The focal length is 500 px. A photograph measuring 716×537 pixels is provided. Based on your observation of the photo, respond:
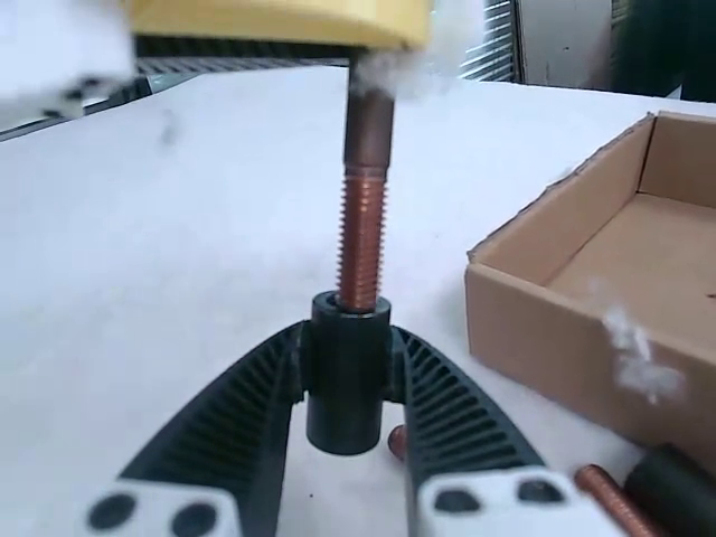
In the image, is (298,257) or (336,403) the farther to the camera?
(298,257)

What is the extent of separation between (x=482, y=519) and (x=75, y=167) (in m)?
0.45

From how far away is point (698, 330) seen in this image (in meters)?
0.17

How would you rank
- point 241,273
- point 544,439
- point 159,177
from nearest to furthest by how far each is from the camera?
1. point 544,439
2. point 241,273
3. point 159,177

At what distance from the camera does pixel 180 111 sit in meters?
0.52

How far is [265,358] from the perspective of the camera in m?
0.10

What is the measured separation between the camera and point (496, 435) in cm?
8.4

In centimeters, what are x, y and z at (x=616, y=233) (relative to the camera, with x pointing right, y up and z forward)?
(11.0, 1.6, 22.5)

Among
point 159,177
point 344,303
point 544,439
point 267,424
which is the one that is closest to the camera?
point 267,424

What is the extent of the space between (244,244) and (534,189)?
0.16 metres

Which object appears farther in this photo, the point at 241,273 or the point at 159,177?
the point at 159,177

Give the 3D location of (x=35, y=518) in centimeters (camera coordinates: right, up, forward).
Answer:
(-10.0, -7.5, 15.0)

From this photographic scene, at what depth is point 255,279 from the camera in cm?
24.5

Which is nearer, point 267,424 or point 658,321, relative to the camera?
point 267,424

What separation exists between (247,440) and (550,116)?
1.174 ft

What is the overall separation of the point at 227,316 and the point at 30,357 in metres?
0.08

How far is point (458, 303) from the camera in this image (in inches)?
8.25

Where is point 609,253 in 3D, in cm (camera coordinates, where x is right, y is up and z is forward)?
(10.1, 0.7, 21.4)

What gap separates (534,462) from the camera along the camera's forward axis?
7.7cm

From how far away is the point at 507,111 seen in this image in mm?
399

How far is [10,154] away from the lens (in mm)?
470

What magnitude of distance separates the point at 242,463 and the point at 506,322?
0.09m

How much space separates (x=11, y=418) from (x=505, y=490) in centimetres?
19.2
